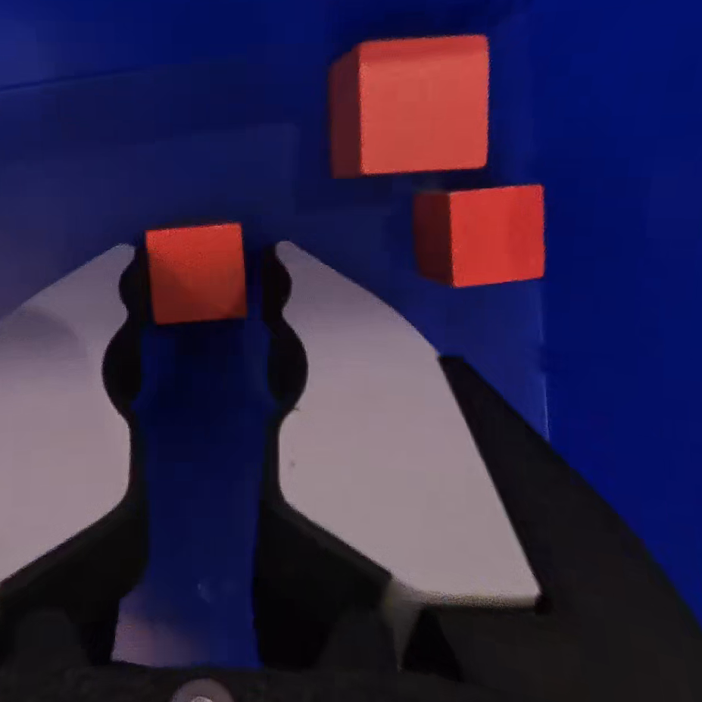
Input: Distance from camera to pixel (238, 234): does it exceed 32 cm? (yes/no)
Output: no
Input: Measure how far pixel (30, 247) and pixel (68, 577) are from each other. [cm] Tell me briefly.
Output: Somewhere around 9.3 cm.
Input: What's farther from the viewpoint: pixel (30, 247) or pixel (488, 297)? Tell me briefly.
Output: I think pixel (488, 297).
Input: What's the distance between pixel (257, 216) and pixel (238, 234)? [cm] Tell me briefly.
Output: Close to 1.7 cm.
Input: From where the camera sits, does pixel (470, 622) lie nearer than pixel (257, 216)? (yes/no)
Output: yes
